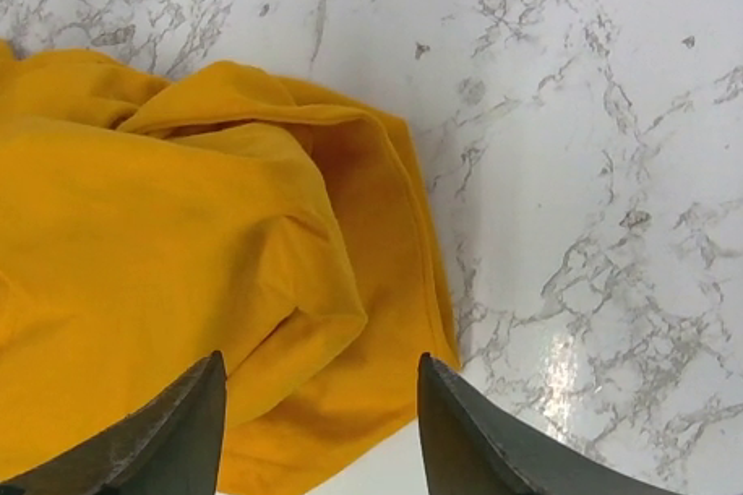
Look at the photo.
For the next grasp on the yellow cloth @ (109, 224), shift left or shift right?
left
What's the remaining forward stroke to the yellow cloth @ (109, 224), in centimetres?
roughly 8.5 cm
